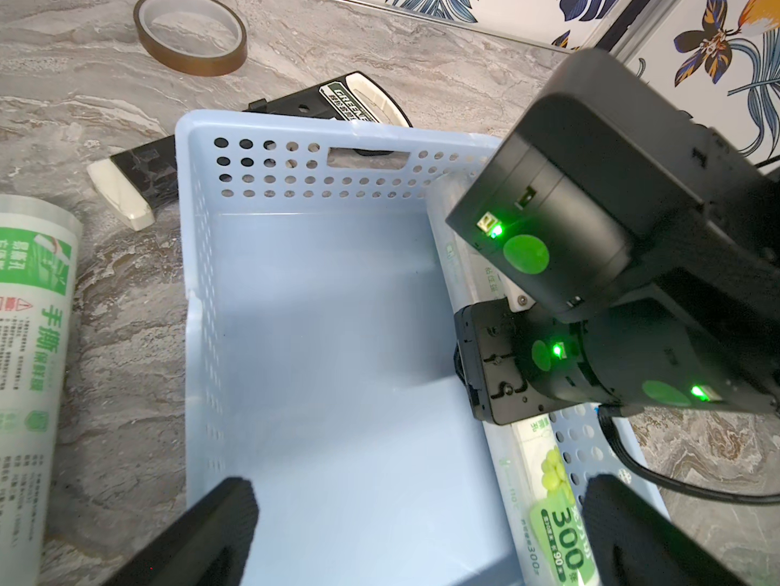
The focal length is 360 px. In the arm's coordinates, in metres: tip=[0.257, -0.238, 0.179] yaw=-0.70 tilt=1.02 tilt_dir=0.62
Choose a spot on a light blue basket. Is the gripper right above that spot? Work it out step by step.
Light blue basket: at (326, 409)
Spot straight below the gripper: (325, 505)
Offset right in the image ≈ -0.007 m
Offset up in the image ≈ 0.056 m
Image right, in the arm's axes = (cos(yaw), sin(yaw)) = (cos(-0.70), sin(-0.70)) = (0.765, -0.644)
Image up, in the arm's axes = (-sin(yaw), cos(yaw)) = (0.644, 0.765)
Move = offset right × image right + offset up × image up = -0.007 × (0.765, -0.644) + 0.056 × (0.644, 0.765) = (0.031, 0.047) m
New position = tip + move = (0.257, -0.238) + (0.031, 0.047) = (0.288, -0.191) m
Length of the move = √(0.031² + 0.047²) = 0.056 m
Lined up (within 0.02 m)? 0.056 ≥ 0.02, so no
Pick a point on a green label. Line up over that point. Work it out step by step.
Green label: at (27, 257)
Spot straight below the gripper: (325, 505)
Offset right in the image ≈ -0.174 m
Offset up in the image ≈ 0.107 m
Image right, in the arm's axes = (cos(yaw), sin(yaw)) = (cos(-0.70), sin(-0.70)) = (0.765, -0.644)
Image up, in the arm's axes = (-sin(yaw), cos(yaw)) = (0.644, 0.765)
Move = offset right × image right + offset up × image up = -0.174 × (0.765, -0.644) + 0.107 × (0.644, 0.765) = (-0.064, 0.194) m
New position = tip + move = (0.257, -0.238) + (-0.064, 0.194) = (0.193, -0.044) m
Length of the move = √((-0.064)² + 0.194²) = 0.204 m
Lined up already (within 0.02 m)? 0.204 ≥ 0.02, so no
